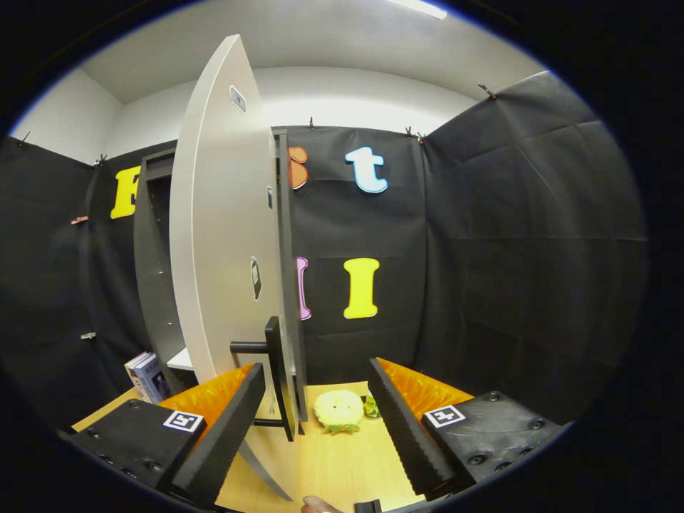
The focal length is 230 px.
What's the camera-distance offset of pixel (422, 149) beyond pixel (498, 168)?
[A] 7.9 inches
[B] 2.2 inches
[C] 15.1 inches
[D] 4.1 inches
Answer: [C] 15.1 inches
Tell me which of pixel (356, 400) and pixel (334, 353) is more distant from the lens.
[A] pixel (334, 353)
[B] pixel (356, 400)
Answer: [A] pixel (334, 353)
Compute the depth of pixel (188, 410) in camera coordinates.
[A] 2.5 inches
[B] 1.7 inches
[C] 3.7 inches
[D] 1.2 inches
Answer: [A] 2.5 inches
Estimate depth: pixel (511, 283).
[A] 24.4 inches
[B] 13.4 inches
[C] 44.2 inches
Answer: [A] 24.4 inches
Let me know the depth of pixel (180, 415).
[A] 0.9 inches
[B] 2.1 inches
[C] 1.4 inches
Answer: [B] 2.1 inches
